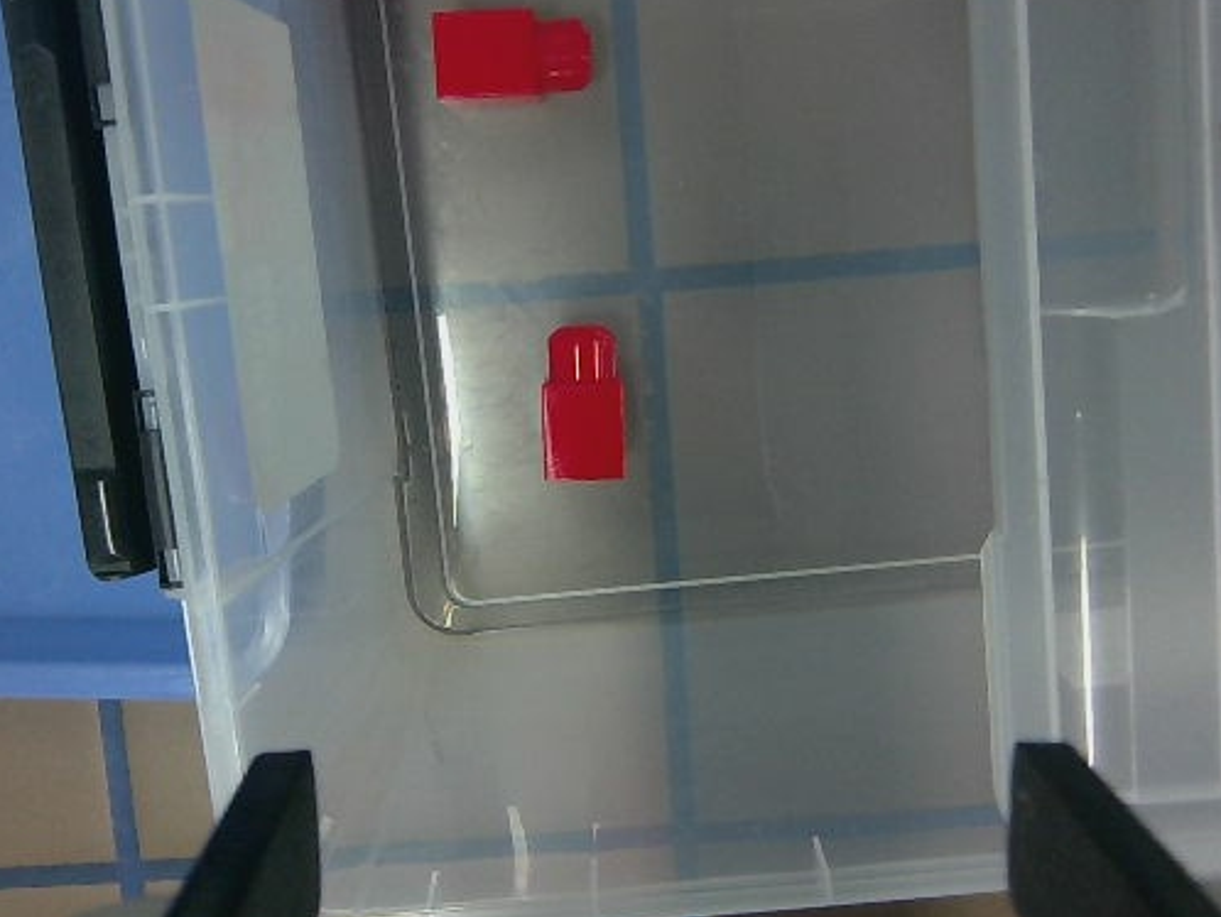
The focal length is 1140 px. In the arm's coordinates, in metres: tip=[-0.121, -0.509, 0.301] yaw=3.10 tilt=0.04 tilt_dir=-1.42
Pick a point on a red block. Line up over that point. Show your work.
Red block: at (579, 400)
Going straight down, the gripper lands at: (613, 463)
Error right in the picture ≈ -0.012 m
Error up in the picture ≈ 0.024 m
Picture right, in the arm's axes = (cos(yaw), sin(yaw)) = (cos(3.10), sin(3.10)) = (-0.999, 0.042)
Picture up, in the arm's axes = (-sin(yaw), cos(yaw)) = (-0.042, -0.999)
Move = error right × picture right + error up × picture up = -0.012 × (-0.999, 0.042) + 0.024 × (-0.042, -0.999) = (0.011, -0.024) m
Target = tip + move = (-0.121, -0.509) + (0.011, -0.024) = (-0.110, -0.533) m
Length of the move = √(0.011² + (-0.024)²) = 0.026 m
Lined up before moving (within 0.02 m)? 0.026 ≥ 0.02, so no
